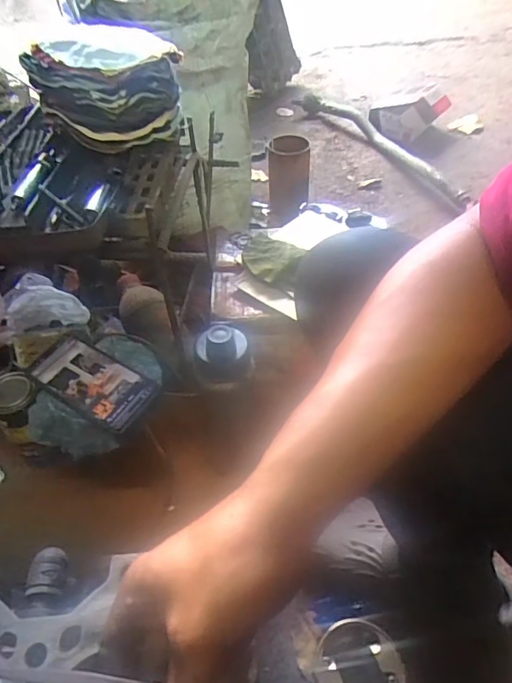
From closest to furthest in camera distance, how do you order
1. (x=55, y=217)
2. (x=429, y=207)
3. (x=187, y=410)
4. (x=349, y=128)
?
1. (x=55, y=217)
2. (x=187, y=410)
3. (x=429, y=207)
4. (x=349, y=128)

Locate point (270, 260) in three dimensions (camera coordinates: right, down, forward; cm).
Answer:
(2.3, -12.7, 76.7)

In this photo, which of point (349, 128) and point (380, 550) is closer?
point (380, 550)

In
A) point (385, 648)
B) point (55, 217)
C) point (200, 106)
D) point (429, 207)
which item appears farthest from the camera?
point (429, 207)

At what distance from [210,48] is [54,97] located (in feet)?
1.376

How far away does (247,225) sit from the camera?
1175mm

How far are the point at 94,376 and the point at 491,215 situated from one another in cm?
46.6

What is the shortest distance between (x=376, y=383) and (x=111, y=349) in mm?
440

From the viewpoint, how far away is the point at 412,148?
1.405m

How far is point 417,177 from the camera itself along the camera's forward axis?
1.252 meters

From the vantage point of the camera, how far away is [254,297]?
75.8cm

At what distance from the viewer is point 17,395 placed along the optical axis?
0.665 meters

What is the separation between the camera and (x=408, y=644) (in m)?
0.564

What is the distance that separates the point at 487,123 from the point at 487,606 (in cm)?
138.8

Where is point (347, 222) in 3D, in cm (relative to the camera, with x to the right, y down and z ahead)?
(19.7, -25.6, 105.1)

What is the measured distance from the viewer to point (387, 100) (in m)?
1.567

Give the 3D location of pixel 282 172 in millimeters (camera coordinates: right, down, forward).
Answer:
(64, -402, 1163)

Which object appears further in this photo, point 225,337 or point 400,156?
point 400,156

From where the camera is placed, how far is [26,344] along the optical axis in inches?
25.95

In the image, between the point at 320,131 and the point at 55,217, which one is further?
the point at 320,131

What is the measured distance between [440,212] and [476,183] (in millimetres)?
164

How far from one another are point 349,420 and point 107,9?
0.913m

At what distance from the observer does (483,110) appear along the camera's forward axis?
1535mm
